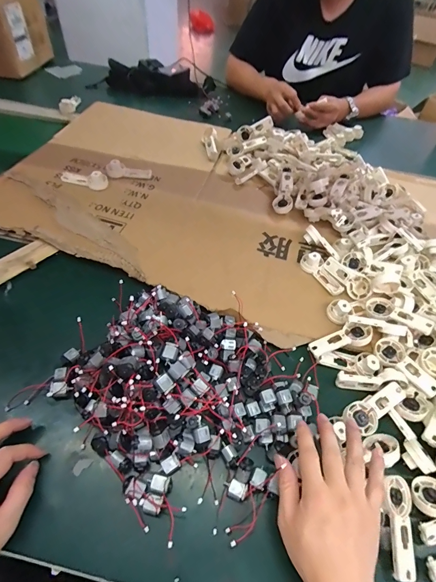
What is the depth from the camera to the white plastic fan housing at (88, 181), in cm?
66.7
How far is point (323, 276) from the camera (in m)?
0.553
